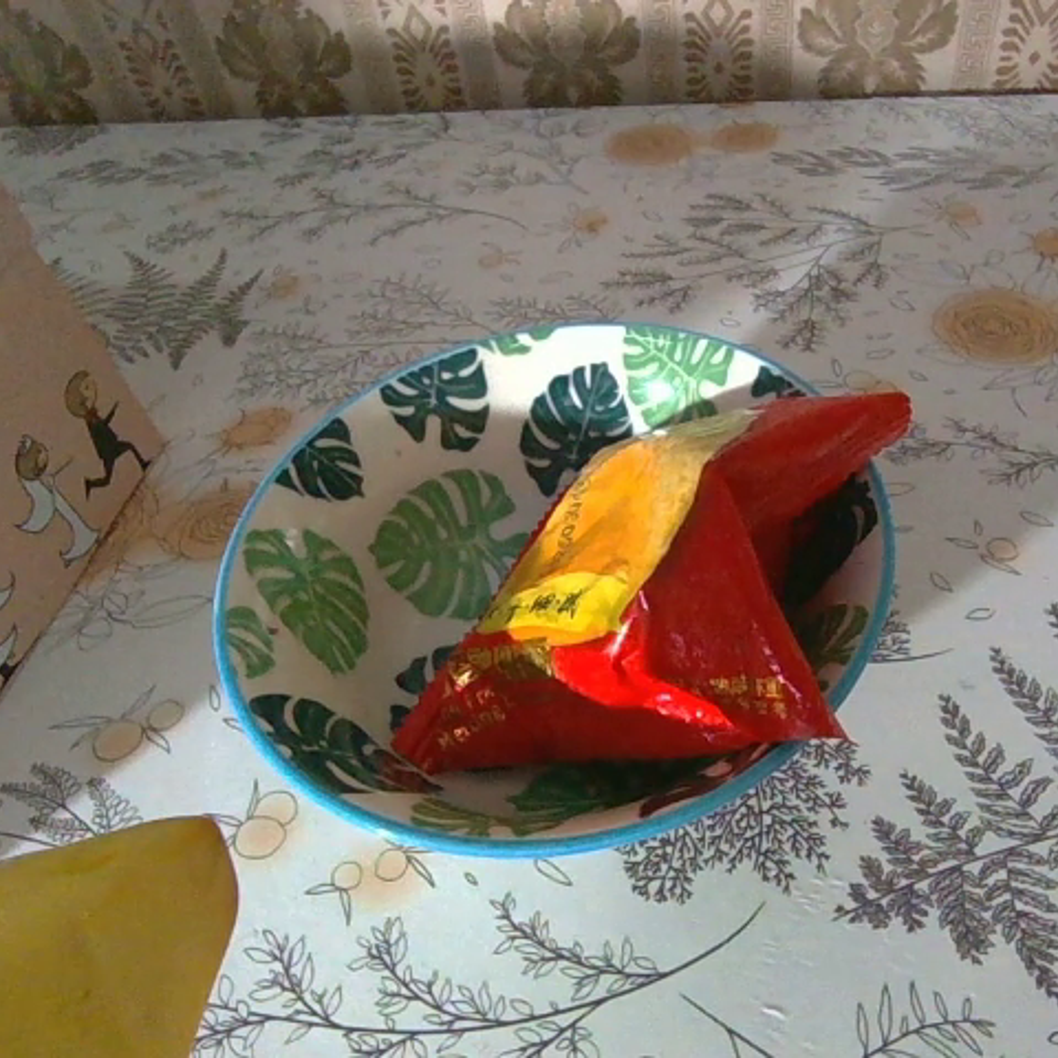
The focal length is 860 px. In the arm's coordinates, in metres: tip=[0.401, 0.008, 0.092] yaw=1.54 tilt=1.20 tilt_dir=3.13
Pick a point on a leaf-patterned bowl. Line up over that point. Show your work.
Leaf-patterned bowl: at (270, 662)
Going straight down, the gripper lands at: (693, 1035)
Error right in the picture: about -0.069 m
Error up in the picture: about 0.048 m
Picture right, in the arm's axes = (cos(yaw), sin(yaw)) = (cos(1.54), sin(1.54)) = (0.031, 1.000)
Picture up, in the arm's axes = (-sin(yaw), cos(yaw)) = (-1.000, 0.031)
Move = error right * picture right + error up * picture up = -0.069 * (0.031, 1.000) + 0.048 * (-1.000, 0.031) = (-0.050, -0.068) m
New position = tip + move = (0.401, 0.008) + (-0.050, -0.068) = (0.351, -0.060) m
Distance to move = sqrt((-0.050)^2 + (-0.068)^2) = 0.084 m
Already lined up (within 0.02 m)? 0.084 >= 0.02, so no
